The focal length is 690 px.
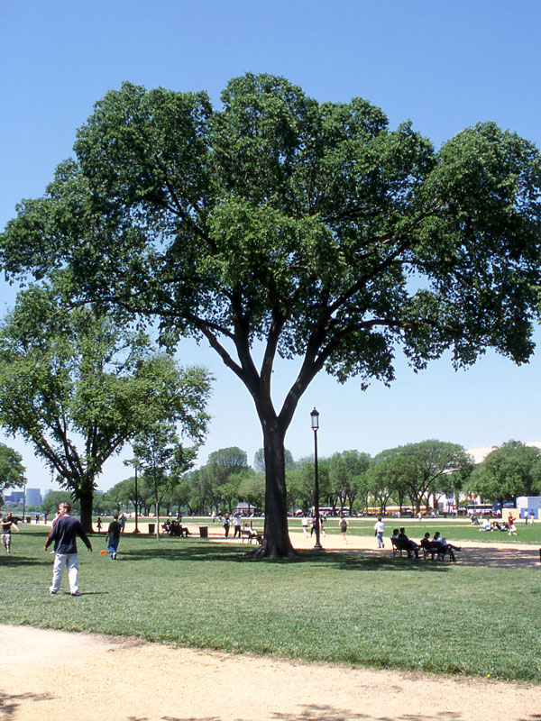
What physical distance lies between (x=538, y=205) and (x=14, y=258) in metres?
18.3

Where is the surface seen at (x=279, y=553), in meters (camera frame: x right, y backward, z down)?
(0.30, -24.56, 6.84)

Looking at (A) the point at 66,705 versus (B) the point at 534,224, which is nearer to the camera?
(A) the point at 66,705

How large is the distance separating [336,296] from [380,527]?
1154 centimetres

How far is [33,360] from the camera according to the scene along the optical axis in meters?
45.2

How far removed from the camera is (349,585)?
1554 centimetres

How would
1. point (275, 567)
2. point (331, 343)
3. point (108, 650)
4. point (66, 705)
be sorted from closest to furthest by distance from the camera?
point (66, 705)
point (108, 650)
point (275, 567)
point (331, 343)

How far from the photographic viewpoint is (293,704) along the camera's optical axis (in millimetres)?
6328

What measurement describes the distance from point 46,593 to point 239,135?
16.3 metres

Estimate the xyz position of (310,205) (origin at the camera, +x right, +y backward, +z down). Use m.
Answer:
(1.36, -23.53, -5.27)

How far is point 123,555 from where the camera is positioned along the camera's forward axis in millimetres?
26656

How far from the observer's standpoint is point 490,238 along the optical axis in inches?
881

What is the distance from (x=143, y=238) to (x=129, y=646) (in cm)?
1874

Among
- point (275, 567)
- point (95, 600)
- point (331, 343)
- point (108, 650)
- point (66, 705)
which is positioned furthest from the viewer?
point (331, 343)

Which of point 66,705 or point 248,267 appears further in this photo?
point 248,267

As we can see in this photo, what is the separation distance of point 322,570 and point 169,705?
1402 cm

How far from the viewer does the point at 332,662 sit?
7758mm

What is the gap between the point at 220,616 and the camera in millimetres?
10812

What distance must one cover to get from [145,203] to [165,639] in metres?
18.8

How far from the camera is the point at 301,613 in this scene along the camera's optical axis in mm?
11109

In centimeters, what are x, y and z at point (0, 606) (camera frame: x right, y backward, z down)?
(-468, -1204, 426)

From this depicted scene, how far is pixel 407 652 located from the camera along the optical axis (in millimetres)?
8000

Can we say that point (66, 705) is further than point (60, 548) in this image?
No
